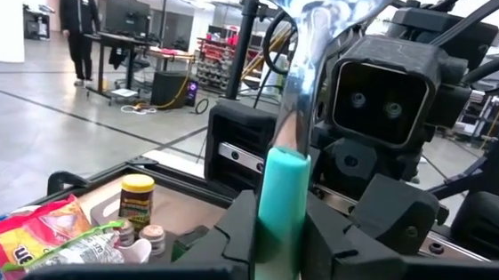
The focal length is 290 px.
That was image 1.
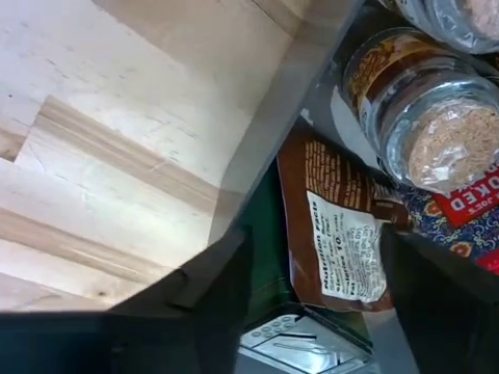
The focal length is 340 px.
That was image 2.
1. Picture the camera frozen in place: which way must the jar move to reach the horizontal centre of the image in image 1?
Right.
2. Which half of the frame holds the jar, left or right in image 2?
Right.
